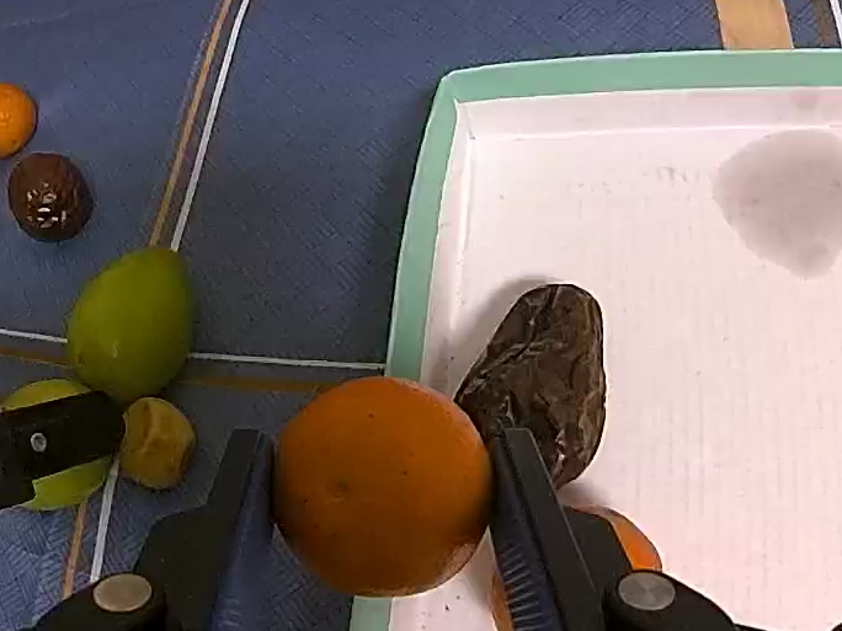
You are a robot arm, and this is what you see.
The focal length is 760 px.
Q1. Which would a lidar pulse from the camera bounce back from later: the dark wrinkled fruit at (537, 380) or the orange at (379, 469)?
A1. The dark wrinkled fruit.

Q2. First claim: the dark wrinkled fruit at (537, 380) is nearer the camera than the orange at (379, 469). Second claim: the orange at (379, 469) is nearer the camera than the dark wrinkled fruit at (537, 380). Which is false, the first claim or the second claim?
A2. The first claim.

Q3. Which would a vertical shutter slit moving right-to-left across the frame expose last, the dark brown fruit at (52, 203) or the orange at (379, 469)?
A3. The dark brown fruit.

